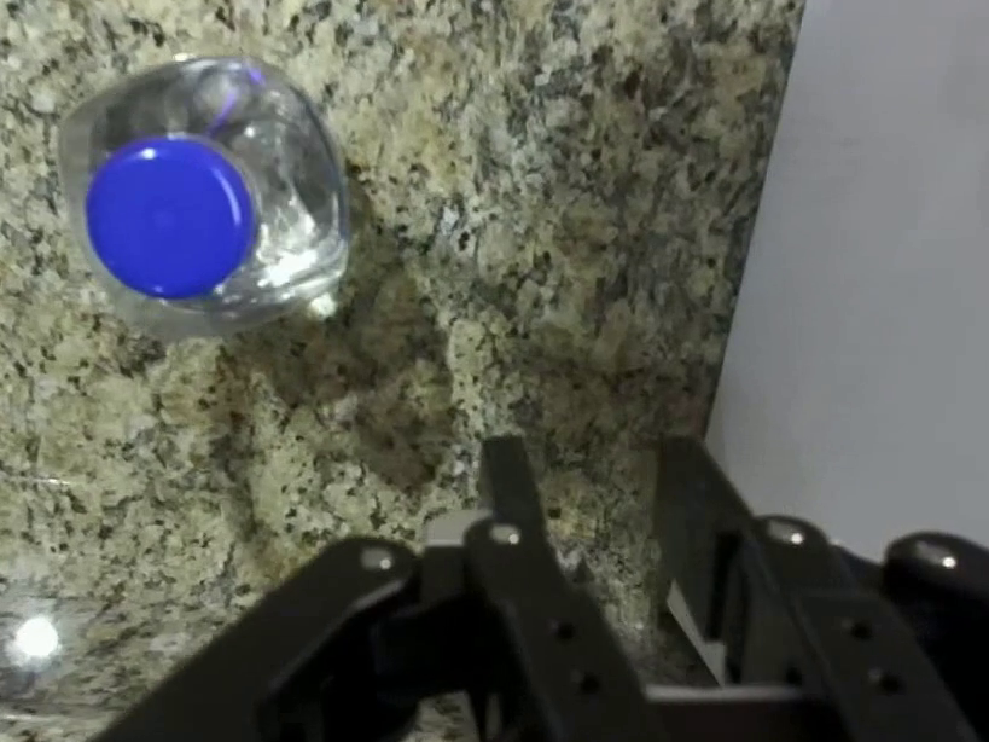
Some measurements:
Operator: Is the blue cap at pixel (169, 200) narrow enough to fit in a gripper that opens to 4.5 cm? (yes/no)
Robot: Yes
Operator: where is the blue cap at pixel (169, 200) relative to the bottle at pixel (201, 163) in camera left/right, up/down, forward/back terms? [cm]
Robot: 0.6 to the left, then 0.7 down, then 0.0 forward
